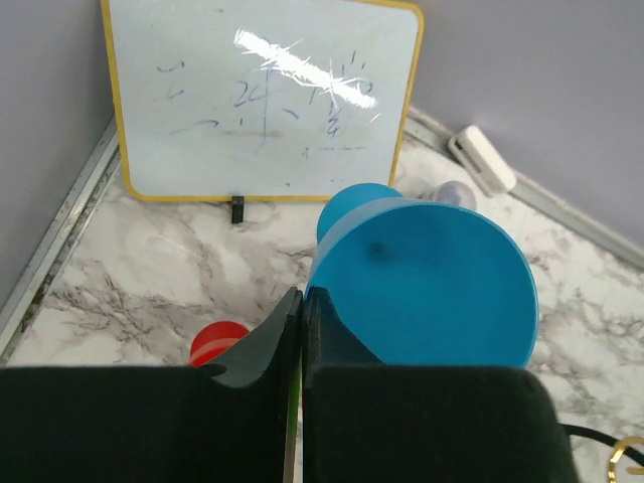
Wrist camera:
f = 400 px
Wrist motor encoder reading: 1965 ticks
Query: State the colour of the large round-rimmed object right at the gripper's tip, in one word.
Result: Blue
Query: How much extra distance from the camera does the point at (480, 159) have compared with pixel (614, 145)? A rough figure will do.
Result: 3 inches
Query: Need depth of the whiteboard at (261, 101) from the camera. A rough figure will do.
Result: 16 inches
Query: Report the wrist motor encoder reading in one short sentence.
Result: The wrist motor encoder reads 1965 ticks.
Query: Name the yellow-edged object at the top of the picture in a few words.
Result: A whiteboard with writing
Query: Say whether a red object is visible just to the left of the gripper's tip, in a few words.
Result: Yes, one is visible.
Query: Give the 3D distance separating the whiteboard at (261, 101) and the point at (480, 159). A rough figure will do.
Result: 12 inches
